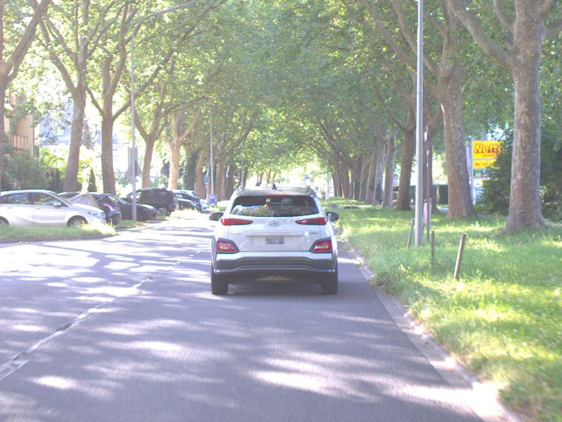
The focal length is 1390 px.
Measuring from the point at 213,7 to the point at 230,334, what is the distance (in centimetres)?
5404

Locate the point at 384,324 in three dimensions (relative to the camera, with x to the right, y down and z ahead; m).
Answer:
(1.14, 1.25, 15.38)

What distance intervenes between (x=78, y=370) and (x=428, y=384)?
9.28 ft

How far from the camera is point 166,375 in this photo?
1128cm

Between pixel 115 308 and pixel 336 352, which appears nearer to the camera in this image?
pixel 336 352

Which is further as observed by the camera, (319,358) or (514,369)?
(319,358)

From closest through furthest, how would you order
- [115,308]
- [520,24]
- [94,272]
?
[115,308]
[94,272]
[520,24]

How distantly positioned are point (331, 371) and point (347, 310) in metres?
5.53

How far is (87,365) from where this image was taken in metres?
11.7

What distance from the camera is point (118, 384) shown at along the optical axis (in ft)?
34.3

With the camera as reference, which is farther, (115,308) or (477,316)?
(115,308)

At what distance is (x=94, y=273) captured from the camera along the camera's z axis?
24.6 m

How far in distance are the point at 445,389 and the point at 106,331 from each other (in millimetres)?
5042

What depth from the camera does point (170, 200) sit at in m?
77.0

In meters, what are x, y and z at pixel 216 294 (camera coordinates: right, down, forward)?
(-0.91, 1.16, 19.63)

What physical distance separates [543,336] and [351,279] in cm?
1059

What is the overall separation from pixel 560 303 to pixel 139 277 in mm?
9951

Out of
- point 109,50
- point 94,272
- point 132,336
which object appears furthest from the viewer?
point 109,50

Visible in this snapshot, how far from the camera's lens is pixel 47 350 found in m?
12.7

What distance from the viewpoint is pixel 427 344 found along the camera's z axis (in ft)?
44.3

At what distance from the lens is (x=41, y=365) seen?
38.3ft

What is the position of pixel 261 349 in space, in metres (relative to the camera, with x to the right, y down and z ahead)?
(-0.18, 1.27, 12.86)

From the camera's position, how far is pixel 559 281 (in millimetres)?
18695
